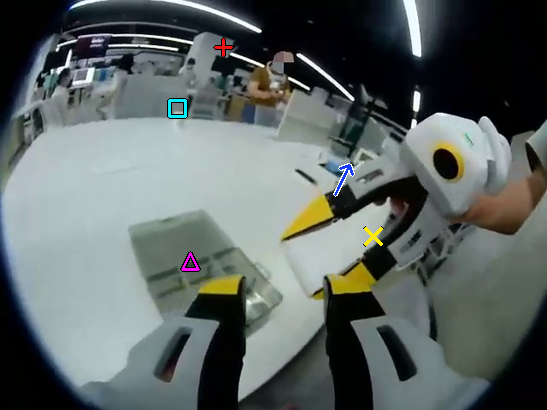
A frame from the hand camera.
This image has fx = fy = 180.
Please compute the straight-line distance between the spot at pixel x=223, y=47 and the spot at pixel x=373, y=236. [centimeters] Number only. 481.2
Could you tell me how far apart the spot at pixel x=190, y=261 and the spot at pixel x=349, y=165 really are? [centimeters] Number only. 122.5
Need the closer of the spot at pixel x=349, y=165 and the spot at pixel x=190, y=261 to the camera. spot at pixel x=190, y=261
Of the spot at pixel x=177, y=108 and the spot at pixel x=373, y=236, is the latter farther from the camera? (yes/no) no
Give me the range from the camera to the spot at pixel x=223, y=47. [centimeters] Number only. 304.4
